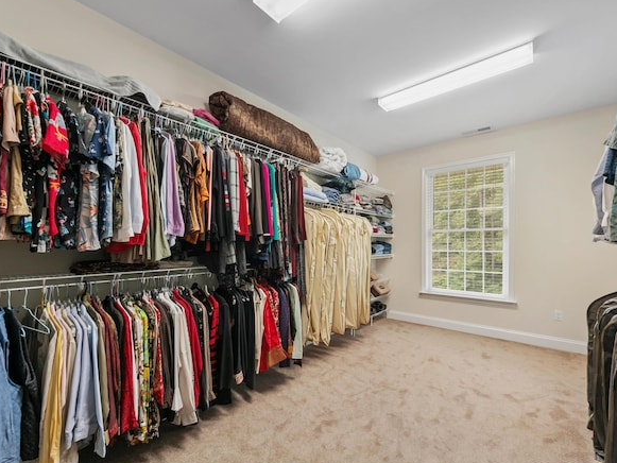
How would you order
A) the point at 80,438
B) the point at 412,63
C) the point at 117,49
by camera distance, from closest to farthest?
the point at 80,438, the point at 117,49, the point at 412,63

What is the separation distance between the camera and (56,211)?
1.26 m

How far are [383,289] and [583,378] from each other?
2216 millimetres

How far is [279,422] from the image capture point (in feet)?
5.99

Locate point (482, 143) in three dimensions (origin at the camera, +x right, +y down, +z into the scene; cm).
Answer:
(228, -114, 384)

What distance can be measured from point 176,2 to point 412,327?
4.19m

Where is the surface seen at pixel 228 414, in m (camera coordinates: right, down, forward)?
(-0.54, 1.24, 1.89)

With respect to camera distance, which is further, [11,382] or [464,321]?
[464,321]

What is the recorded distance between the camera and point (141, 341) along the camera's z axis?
1.47 metres

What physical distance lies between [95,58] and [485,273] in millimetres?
4505

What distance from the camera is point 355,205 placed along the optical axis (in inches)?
147

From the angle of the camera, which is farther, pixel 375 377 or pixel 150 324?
pixel 375 377

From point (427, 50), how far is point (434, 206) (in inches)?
98.1

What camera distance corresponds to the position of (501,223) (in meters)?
3.71

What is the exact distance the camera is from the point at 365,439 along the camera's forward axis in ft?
5.56

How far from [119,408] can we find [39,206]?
1.01m

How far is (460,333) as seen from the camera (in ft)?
12.3

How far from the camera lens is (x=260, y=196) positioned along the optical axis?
82.2 inches

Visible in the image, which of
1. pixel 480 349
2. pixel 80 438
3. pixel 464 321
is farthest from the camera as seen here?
pixel 464 321

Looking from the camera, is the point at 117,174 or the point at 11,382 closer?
the point at 11,382

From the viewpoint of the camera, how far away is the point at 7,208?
1.11 metres

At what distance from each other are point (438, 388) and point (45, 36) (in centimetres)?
356

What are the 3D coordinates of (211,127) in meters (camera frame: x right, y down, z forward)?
(-0.70, -0.74, 2.07)
